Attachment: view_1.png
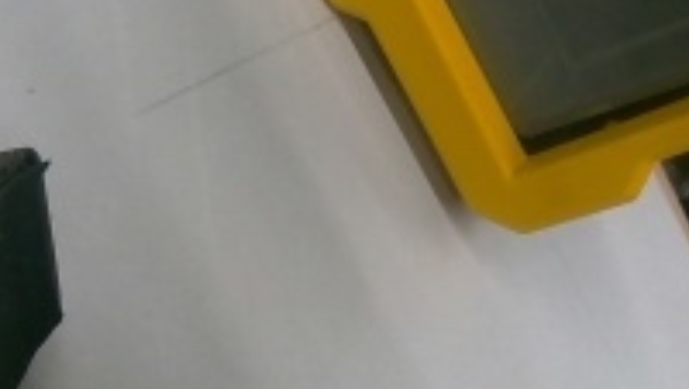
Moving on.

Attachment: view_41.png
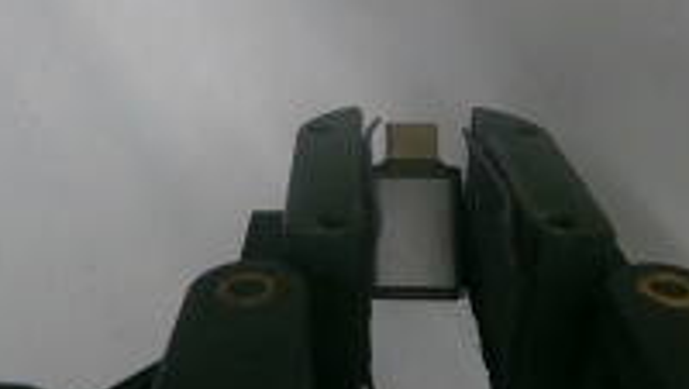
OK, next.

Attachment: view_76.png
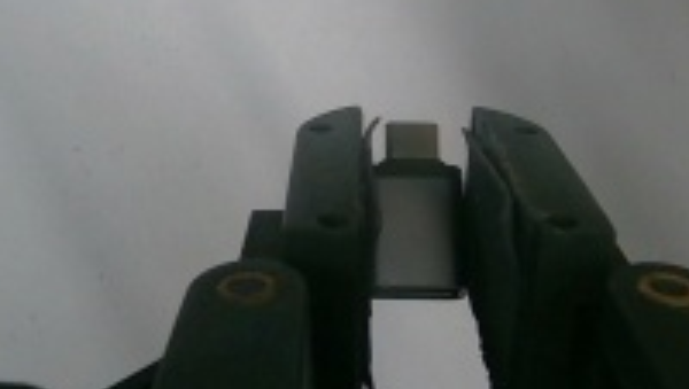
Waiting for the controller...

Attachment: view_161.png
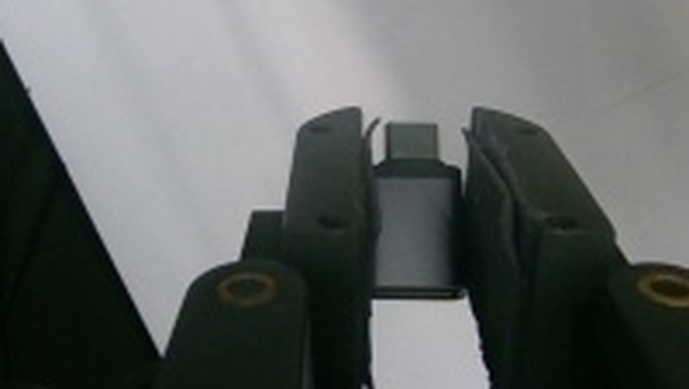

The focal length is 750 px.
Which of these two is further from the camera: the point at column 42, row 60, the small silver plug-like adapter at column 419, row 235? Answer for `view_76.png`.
the point at column 42, row 60
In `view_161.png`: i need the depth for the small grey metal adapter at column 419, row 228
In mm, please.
about 113 millimetres
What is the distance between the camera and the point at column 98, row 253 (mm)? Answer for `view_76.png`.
about 185 millimetres
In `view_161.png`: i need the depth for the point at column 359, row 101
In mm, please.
about 317 millimetres
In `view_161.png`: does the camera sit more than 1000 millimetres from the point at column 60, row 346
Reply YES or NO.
NO
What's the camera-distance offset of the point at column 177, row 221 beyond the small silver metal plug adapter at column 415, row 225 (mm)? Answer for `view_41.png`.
about 34 millimetres
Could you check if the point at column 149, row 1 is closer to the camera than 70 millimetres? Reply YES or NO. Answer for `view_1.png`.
NO
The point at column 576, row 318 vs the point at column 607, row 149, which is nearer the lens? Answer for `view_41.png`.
the point at column 576, row 318
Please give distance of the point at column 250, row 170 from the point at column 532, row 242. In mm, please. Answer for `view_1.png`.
about 123 millimetres
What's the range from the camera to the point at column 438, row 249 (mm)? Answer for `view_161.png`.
about 111 millimetres
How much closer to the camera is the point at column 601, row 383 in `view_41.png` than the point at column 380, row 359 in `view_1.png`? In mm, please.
97 millimetres
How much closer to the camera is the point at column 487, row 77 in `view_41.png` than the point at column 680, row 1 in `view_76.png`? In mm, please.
23 millimetres
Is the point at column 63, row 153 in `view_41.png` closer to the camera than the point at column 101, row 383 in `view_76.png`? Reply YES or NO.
YES
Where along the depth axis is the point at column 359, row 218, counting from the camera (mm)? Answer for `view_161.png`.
about 82 millimetres
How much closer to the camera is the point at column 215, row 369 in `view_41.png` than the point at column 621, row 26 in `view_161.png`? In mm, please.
241 millimetres
